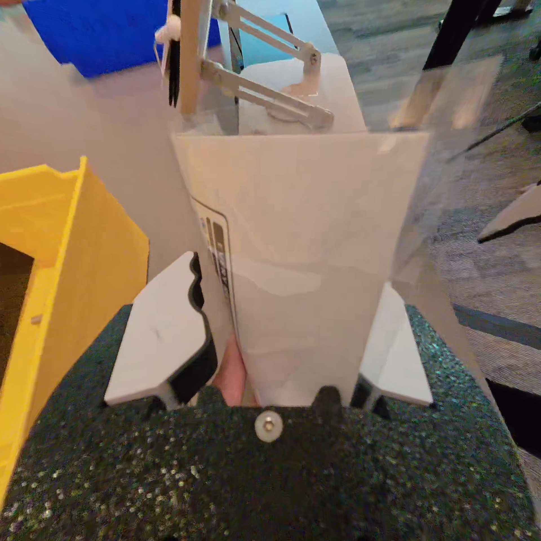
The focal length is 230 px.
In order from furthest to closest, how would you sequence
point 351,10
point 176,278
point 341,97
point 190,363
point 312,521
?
1. point 351,10
2. point 341,97
3. point 176,278
4. point 190,363
5. point 312,521

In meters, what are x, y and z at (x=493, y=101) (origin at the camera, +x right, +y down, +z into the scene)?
(1.219, -0.923, 1.240)

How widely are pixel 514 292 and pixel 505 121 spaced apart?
0.965 metres

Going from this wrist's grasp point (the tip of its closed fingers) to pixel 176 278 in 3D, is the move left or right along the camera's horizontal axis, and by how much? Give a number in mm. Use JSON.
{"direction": "left", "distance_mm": 41}

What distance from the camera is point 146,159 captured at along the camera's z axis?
32.2cm

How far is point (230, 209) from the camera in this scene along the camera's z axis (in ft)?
0.217

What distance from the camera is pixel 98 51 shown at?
391 millimetres

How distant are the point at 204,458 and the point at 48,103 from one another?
628 mm

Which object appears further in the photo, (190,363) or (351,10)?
(351,10)

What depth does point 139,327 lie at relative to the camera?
77 millimetres

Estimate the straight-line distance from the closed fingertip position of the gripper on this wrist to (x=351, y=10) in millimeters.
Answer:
2696

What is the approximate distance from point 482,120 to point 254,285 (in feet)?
5.839

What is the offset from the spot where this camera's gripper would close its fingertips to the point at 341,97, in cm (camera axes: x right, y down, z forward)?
(10.1, -23.3, 17.7)

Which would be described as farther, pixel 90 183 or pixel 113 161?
pixel 113 161

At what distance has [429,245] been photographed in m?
0.966

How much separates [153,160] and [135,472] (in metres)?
0.366

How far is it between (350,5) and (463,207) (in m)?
2.030

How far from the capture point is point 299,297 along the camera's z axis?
0.065 meters

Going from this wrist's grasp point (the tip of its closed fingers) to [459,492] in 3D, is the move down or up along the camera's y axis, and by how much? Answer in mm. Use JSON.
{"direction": "down", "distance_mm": 51}

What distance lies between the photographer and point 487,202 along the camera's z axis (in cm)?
101.4

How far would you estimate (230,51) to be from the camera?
40.9 centimetres

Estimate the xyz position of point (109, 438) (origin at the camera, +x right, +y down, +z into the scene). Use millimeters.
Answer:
(-36, 37, 50)

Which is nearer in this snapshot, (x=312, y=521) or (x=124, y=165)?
(x=312, y=521)

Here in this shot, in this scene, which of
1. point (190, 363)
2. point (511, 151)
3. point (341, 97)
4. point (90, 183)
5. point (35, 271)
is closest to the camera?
point (190, 363)

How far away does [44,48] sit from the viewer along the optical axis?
0.495 meters

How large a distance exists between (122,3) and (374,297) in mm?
566

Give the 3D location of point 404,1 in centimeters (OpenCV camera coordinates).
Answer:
(103.3, -207.1, 174.9)
